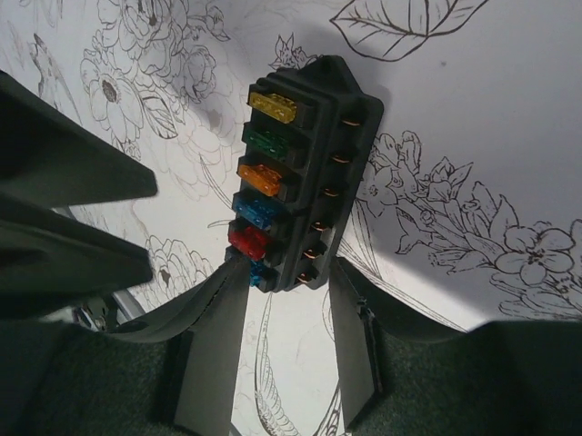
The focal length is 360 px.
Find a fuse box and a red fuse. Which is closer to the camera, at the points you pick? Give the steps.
Fuse box: pixel (310, 131), depth ≈ 13.1 cm
Red fuse: pixel (249, 241), depth ≈ 15.8 cm
Compare the depths: 13.1 < 15.8
Closer to the camera: fuse box
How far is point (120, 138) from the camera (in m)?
0.29
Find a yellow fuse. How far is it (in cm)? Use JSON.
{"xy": [274, 104], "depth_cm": 12.9}
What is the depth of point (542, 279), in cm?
11.8
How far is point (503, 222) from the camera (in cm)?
12.1
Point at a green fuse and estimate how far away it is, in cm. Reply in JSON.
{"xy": [269, 143], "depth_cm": 13.7}
